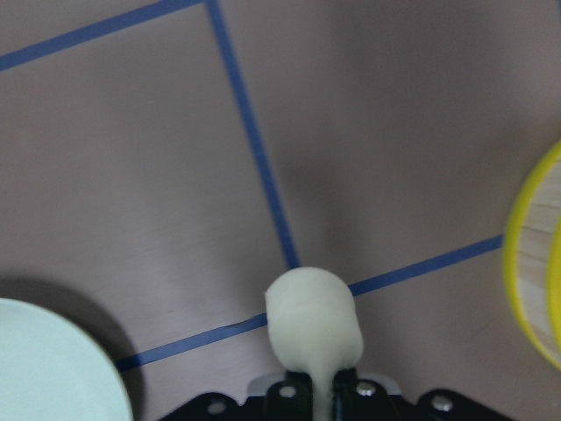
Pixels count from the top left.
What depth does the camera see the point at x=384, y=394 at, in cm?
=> 11.2 centimetres
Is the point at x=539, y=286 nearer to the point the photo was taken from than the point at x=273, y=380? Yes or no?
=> no
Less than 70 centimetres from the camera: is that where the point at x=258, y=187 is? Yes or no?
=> yes
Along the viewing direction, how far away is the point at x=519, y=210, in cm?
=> 30.0 centimetres
